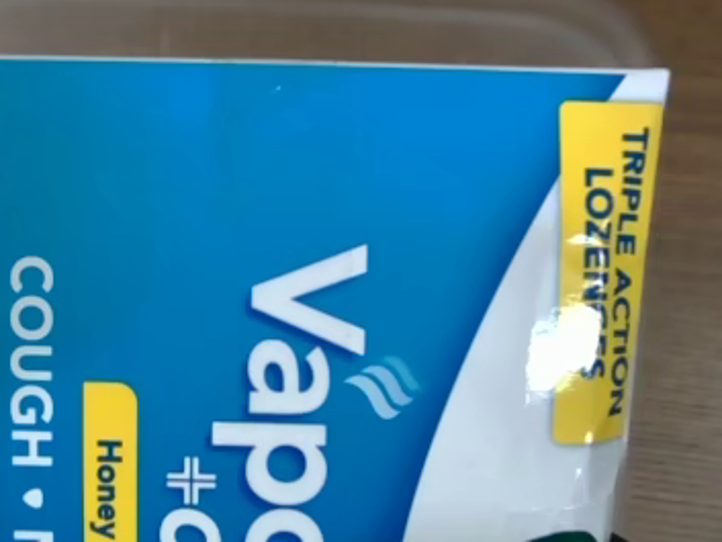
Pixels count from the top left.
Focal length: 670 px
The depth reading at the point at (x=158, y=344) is 6.0 centimetres.
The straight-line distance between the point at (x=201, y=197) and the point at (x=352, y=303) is 1.7 centimetres.
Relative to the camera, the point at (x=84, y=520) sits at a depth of 6.0 centimetres.
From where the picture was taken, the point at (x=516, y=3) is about 22.8 centimetres away.
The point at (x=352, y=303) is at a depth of 6.2 centimetres.
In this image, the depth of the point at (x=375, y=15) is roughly 22.4 centimetres.
